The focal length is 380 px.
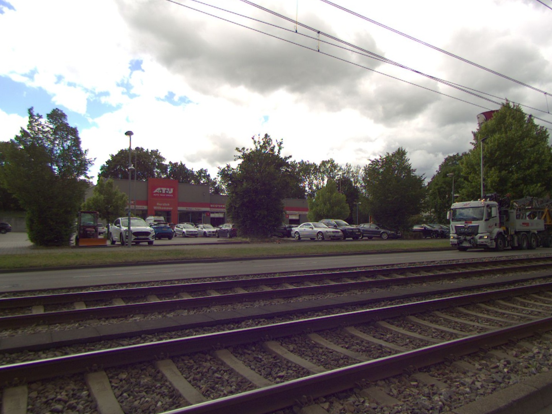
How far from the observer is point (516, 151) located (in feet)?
111

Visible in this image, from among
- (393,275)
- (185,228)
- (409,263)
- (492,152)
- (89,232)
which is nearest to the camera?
(393,275)

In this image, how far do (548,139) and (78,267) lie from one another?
36.7 metres

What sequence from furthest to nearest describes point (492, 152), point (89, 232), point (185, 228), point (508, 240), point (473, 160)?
1. point (185, 228)
2. point (473, 160)
3. point (492, 152)
4. point (508, 240)
5. point (89, 232)

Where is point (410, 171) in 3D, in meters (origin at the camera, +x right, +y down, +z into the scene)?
(13.01, -3.27, 37.89)

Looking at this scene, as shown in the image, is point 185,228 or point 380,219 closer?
point 380,219

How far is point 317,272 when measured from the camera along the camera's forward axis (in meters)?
9.90

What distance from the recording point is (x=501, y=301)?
732 centimetres

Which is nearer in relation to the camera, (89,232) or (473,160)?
(89,232)

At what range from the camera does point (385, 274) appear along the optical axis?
10.8 metres

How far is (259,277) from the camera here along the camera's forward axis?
8845 millimetres

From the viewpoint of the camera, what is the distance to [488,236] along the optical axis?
24069 millimetres

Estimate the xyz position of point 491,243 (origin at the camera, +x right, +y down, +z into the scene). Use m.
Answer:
(13.06, 2.14, 24.16)

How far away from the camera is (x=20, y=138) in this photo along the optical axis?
17.8 metres

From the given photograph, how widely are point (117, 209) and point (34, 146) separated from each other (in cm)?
1681

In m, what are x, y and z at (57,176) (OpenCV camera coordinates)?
(-11.66, -1.58, 19.20)

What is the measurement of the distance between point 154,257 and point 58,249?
13.7ft

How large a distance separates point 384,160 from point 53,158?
94.0 feet

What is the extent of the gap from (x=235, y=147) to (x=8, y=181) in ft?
50.7

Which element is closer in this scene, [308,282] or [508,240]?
[308,282]

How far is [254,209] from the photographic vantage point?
1011 inches

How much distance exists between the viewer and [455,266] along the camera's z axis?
1301 centimetres

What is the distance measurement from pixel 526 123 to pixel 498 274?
28954 millimetres
